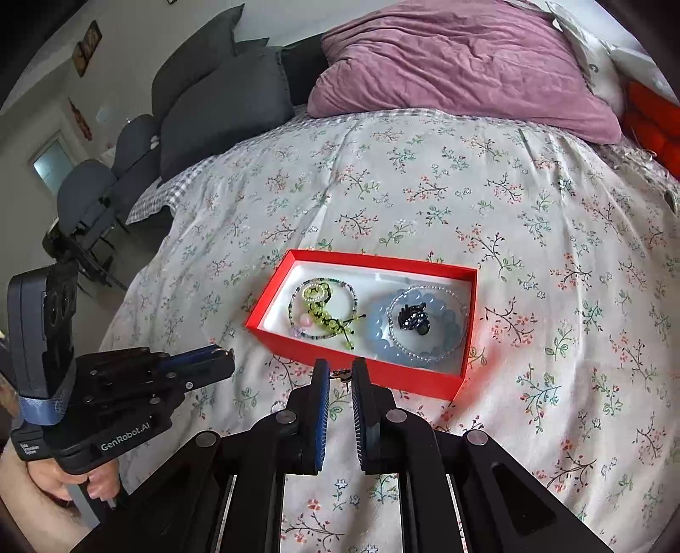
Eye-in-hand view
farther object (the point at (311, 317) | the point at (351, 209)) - The point at (351, 209)
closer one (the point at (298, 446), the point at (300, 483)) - The point at (298, 446)
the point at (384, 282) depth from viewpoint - 23 cm
